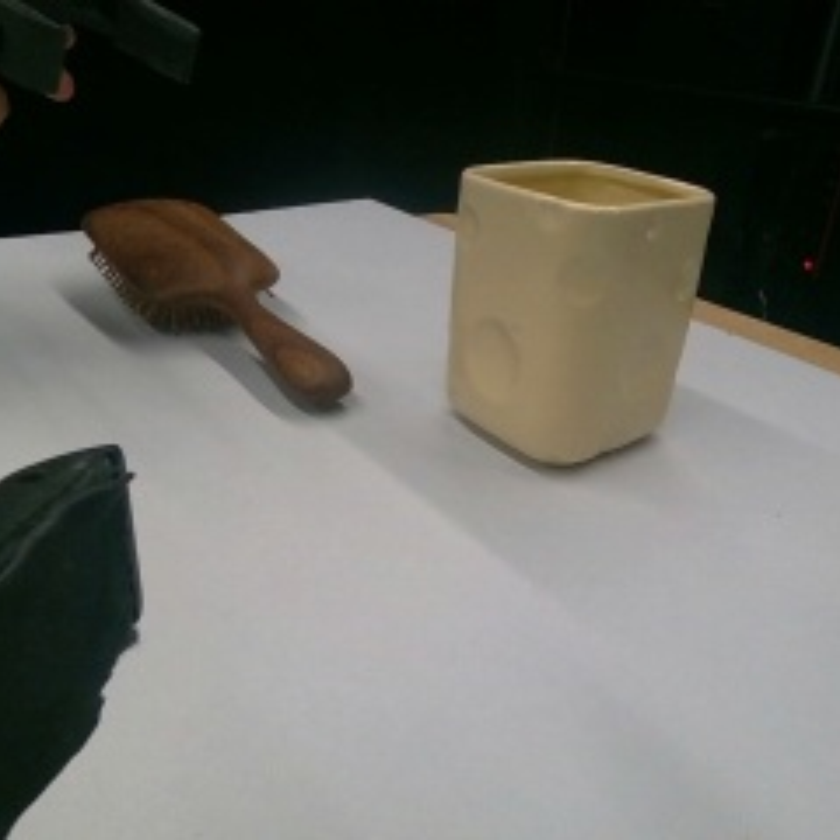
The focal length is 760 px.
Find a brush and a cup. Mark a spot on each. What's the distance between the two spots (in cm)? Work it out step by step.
Brush: at (208, 278), depth ≈ 40.3 cm
Cup: at (575, 306), depth ≈ 27.7 cm
Difference across the image ≈ 17.5 cm
Depth difference = 40.3 - 27.7 = 12.6 cm
Total distance = √(difference across the image² + depth difference²) = √(17.5² + 12.6²) = 21.6 cm
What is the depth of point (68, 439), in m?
0.32
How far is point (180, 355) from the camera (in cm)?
39.9
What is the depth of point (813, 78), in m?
1.84
